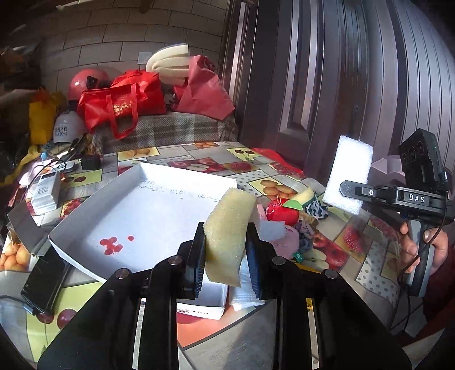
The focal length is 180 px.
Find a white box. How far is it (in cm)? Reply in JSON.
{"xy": [157, 204], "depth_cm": 32.6}
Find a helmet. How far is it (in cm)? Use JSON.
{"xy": [98, 81], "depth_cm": 55.0}
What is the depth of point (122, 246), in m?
0.216
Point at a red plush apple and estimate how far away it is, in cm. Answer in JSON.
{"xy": [275, 212], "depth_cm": 30.1}
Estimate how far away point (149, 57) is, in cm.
77.6
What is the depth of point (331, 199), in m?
0.180
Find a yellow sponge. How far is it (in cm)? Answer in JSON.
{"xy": [225, 228], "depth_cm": 9.9}
